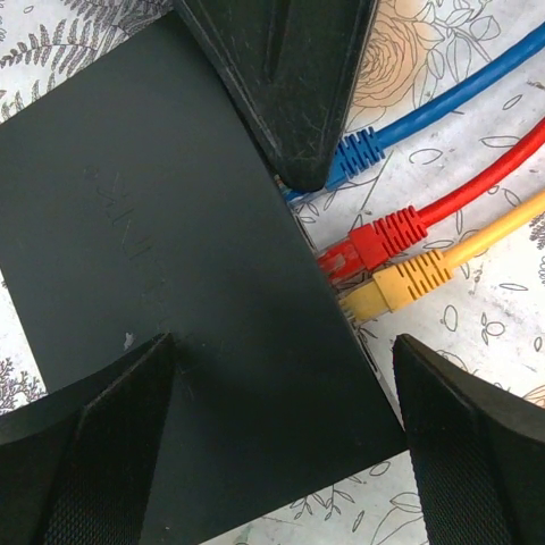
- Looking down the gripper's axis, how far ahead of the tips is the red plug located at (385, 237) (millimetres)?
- ~24 millimetres
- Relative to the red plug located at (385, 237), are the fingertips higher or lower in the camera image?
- Lower
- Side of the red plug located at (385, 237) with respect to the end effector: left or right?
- Right
